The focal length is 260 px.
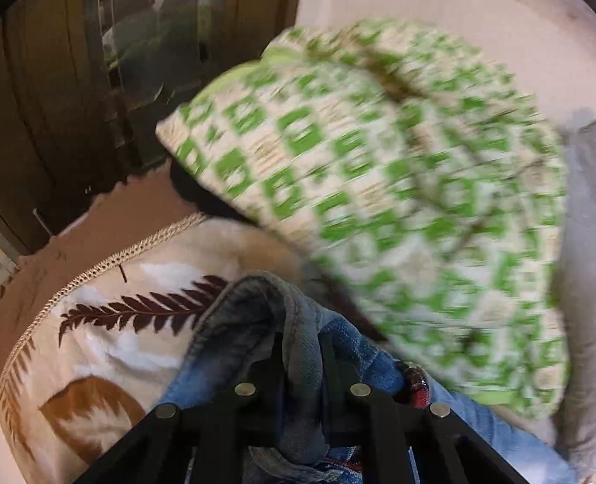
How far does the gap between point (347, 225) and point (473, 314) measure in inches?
5.57

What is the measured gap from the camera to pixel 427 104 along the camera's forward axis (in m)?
0.249

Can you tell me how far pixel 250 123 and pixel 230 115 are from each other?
0.089 ft

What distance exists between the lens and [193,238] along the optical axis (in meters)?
0.284

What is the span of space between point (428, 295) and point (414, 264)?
29 millimetres

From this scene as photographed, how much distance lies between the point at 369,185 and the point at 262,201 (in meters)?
0.104

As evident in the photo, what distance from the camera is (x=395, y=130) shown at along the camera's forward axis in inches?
9.67

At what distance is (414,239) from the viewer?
21.1 cm

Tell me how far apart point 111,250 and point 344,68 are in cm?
35.8

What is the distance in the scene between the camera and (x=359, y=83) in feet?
0.849

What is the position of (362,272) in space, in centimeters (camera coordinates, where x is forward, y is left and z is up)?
(22.9, -5.8, -2.6)

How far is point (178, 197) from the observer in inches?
12.41

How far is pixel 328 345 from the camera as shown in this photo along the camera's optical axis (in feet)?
0.331

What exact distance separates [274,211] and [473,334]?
24.0 centimetres

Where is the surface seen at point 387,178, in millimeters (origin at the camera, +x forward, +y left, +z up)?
(233, -84, 61)

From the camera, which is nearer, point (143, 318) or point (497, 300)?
point (497, 300)

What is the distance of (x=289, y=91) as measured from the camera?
0.777 ft

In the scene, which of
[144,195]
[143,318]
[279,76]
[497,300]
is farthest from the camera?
[144,195]

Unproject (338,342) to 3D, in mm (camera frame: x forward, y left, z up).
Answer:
(120, -20, -49)

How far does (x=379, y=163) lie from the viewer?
23.3 cm

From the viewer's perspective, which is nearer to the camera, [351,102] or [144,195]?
[351,102]

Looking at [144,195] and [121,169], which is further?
[121,169]

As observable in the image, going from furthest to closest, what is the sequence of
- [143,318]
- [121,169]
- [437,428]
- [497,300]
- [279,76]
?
[121,169] → [279,76] → [143,318] → [497,300] → [437,428]
